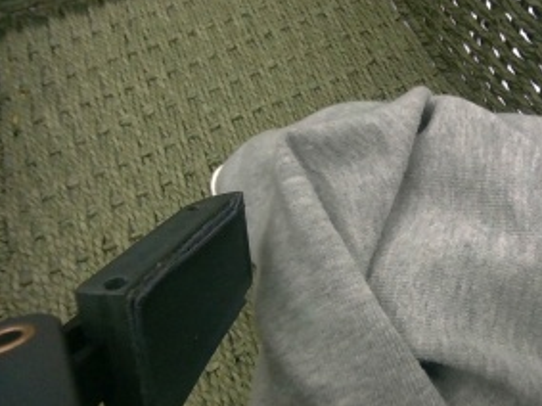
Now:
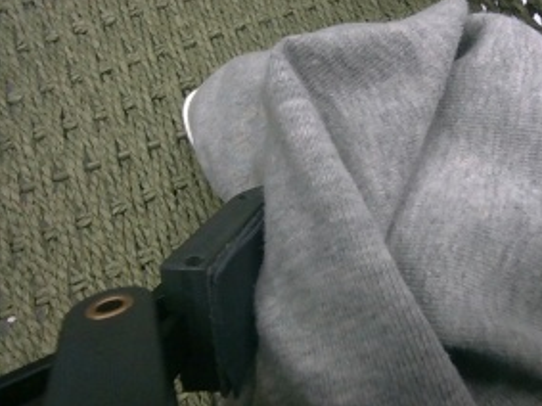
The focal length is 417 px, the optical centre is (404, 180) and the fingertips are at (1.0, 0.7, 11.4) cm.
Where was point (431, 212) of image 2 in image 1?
[400, 257]
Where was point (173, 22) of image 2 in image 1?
[201, 109]
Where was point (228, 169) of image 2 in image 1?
[250, 231]
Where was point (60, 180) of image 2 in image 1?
[108, 250]
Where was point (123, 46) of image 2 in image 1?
[160, 133]
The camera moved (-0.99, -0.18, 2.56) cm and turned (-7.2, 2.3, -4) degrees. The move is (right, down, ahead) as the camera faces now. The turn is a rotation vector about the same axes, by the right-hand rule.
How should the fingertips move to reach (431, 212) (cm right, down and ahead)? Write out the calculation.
Same point in image 1: (400, 257)
Lens distortion: small
Corrected for the turn = (400, 257) rotated by (7.2, -2.3, 4) degrees = (380, 203)
Parallax in x = 380 - 431 = -51 px
Pixels from centre = 380 - 404 = -24 px
Depth = (focal length * move right - pixels from centre * move ahead) / parallax = (417 * (-0.99) - (-24) * 2.56) / (-51) = (-412.83 - (-61.44)) / (-51) = -351.39 / (-51) = 6.9 cm
Right of the camera = (x - centre x) * depth / focal length = (431 - 404) * 6.9 / 417 = 0.4 cm
Down from the camera = (y - centre y) * depth / focal length = (212 - 180) * 6.9 / 417 = 0.5 cm
From the fingertips = (right, down, depth) - fingertips = (0.4, 0.5, 6.9) - (1.0, 0.7, 11.4) = (-0.6, -0.2, -4.5) cm
Between the fingers? maybe
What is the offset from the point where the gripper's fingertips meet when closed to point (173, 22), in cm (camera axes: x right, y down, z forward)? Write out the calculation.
Same point in image 1: (201, 109)
Lens distortion: small
Corrected for the turn = (201, 109) rotated by (7.2, -2.3, 4) degrees = (180, 36)
Parallax in y = 36 - 22 = 14 px
Pixels from centre = 36 - 180 = -144 px
Depth = (focal length * move down - pixels from centre * move ahead) / parallax = (417 * (-0.18) - (-144) * 2.56) / 14 = (-75.06 - (-368.64)) / 14 = 293.58 / 14 = 21.0 cm
Right of the camera ≈ -11.7 cm
Down from the camera ≈ -8.1 cm
From the fingertips = (right, down, depth) - fingertips = (-11.7, -8.1, 21.0) - (1.0, 0.7, 11.4) = (-12.7, -8.8, 9.6) cm
Between the fingers? no
